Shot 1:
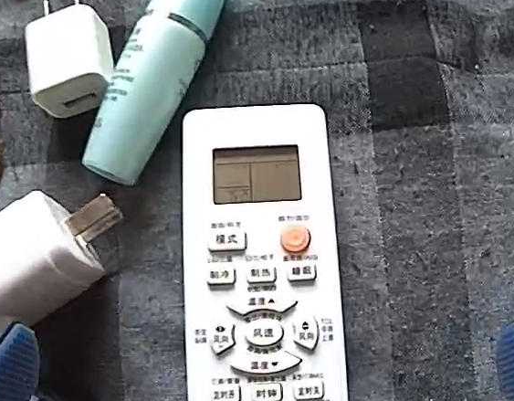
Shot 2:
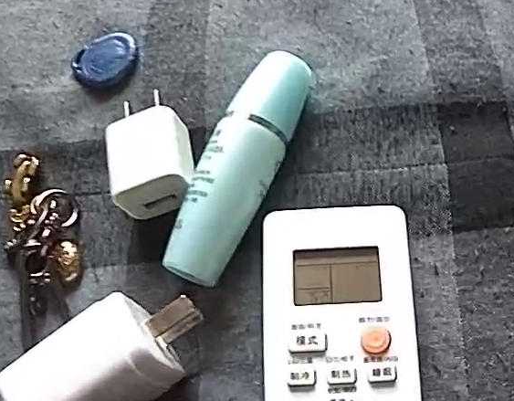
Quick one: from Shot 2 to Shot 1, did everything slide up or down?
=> up
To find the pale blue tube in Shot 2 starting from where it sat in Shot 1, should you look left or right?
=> right
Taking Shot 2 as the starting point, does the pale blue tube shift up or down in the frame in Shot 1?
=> up
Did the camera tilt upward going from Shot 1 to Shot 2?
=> yes
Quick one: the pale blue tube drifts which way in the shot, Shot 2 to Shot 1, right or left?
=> left
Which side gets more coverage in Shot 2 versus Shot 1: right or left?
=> left
